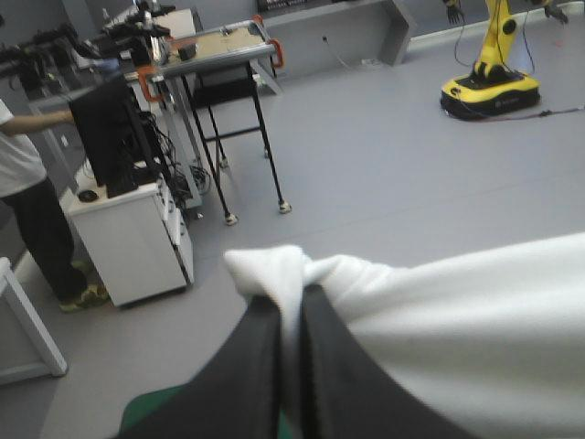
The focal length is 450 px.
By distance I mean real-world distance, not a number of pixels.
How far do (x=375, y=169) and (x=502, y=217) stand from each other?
895 mm

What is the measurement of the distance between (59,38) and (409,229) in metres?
2.191

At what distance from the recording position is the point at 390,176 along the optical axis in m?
2.892

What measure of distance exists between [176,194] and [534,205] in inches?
75.61

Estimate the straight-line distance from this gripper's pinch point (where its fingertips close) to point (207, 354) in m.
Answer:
1.930

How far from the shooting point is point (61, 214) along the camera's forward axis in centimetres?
217.7

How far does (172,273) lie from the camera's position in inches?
86.57

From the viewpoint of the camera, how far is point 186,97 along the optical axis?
253.2 centimetres

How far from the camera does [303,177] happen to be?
3092mm

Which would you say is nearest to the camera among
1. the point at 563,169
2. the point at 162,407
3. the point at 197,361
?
the point at 162,407

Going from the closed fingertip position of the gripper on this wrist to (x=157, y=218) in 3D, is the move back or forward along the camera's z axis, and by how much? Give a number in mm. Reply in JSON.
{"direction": "forward", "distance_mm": 1924}

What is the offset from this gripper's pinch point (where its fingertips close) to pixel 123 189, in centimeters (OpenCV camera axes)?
(-72.7, -6.2, 187.1)

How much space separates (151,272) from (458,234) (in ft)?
4.983

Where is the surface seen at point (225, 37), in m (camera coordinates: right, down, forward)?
(-0.374, -0.930, 2.656)

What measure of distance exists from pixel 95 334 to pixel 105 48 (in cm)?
149.3

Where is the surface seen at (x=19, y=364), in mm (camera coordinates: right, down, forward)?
(-1129, 704, 1913)

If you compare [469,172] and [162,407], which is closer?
[162,407]

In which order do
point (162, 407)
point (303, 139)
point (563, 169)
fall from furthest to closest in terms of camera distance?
point (303, 139)
point (563, 169)
point (162, 407)

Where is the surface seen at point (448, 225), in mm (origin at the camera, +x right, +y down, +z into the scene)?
(823, 149, 2351)

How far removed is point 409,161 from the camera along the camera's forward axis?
118.72 inches

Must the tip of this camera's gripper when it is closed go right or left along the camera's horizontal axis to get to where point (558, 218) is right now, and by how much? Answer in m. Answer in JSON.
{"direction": "right", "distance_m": 1.315}

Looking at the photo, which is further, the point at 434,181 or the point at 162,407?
the point at 434,181

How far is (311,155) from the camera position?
11.046 ft

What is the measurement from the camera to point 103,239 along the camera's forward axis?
205.0cm

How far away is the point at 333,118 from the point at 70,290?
98.40 inches

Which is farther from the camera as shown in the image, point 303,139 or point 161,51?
point 303,139

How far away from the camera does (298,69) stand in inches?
194.09
